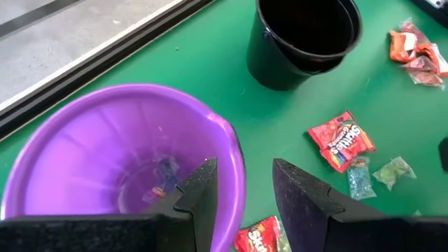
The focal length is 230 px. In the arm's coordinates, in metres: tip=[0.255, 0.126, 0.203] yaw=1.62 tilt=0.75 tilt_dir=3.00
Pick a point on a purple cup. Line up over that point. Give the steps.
Purple cup: pixel (126, 154)
Going straight down, the gripper lands at: (207, 201)
Error right in the image ~ -0.102 m
Error up in the image ~ 0.051 m
Image right, in the arm's axes = (cos(yaw), sin(yaw)) = (cos(1.62), sin(1.62)) = (-0.049, 0.999)
Image up, in the arm's axes = (-sin(yaw), cos(yaw)) = (-0.999, -0.049)
Move = error right * image right + error up * image up = -0.102 * (-0.049, 0.999) + 0.051 * (-0.999, -0.049) = (-0.046, -0.104) m
New position = tip + move = (0.255, 0.126) + (-0.046, -0.104) = (0.209, 0.022) m
Distance to move = sqrt((-0.046)**2 + (-0.104)**2) = 0.114 m
Lined up to begin with (within 0.02 m)? 0.114 >= 0.02, so no
